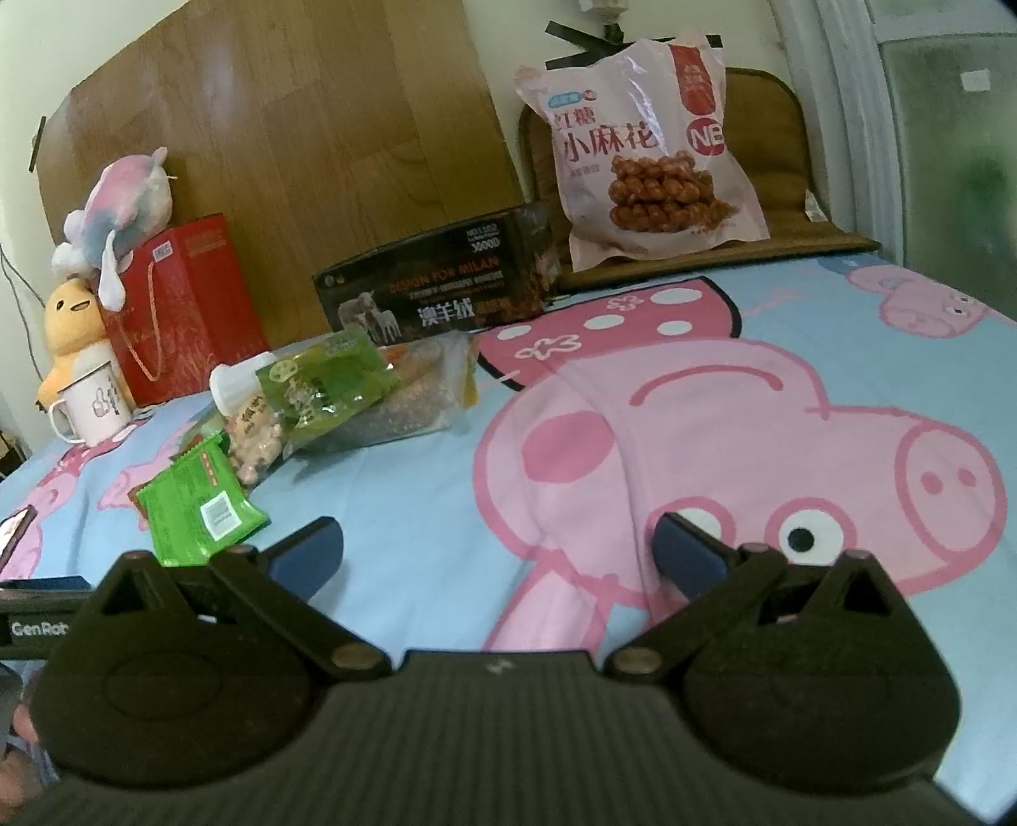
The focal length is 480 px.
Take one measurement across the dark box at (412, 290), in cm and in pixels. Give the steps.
True span ≈ 22.0 cm
Opposite edges: (325, 312), (556, 254)
Span in the image = √((556 - 325)² + (312 - 254)²) = 238 px
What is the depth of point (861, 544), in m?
0.103
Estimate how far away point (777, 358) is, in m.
0.202
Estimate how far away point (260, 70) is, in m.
0.444
